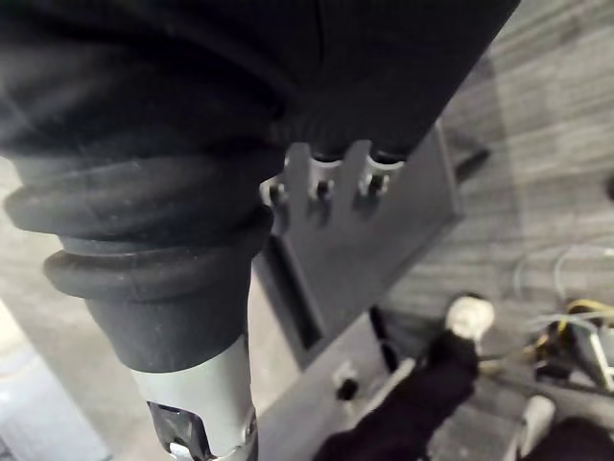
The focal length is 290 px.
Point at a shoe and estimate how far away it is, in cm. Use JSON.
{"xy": [470, 315], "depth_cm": 73.9}
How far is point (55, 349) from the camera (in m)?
0.175
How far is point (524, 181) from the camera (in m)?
0.556
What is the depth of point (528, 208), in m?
0.575
